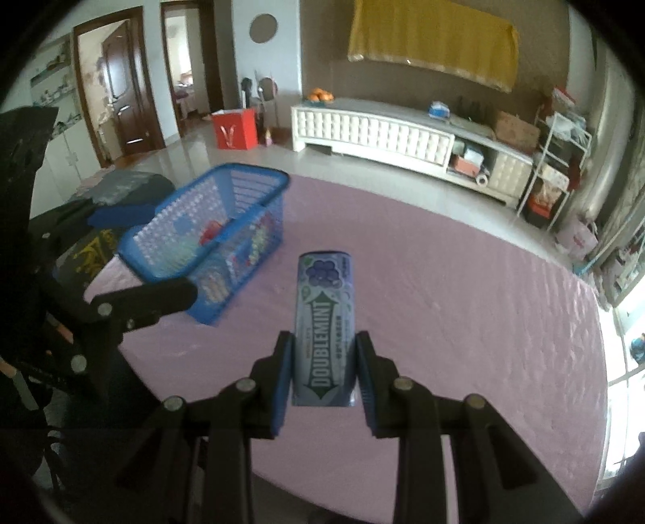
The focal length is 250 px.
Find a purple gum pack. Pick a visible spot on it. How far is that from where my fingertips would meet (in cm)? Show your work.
Where the fingertips would meet: pixel (325, 342), depth ≈ 12.9 cm
Purple gum pack: pixel (325, 323), depth ≈ 11.5 cm
Ahead = object depth - fingertip depth = 11.5 - 12.9 = -1.4 cm
Right of the fingertips ≈ 0.0 cm
Down from the fingertips ≈ -1.4 cm
Total distance = sqrt(ahead^2 + right^2 + down^2) = sqrt((-1.4)^2 + 0.0^2 + (-1.4)^2) = 2.0 cm
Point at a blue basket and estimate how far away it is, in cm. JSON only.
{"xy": [258, 177], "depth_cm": 40.1}
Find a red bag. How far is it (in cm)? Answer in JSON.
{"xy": [235, 129], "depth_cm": 173.3}
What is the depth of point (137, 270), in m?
0.248
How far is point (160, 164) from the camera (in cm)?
193.6
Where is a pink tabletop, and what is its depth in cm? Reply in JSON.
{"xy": [464, 323], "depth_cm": 34.4}
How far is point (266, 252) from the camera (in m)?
0.406
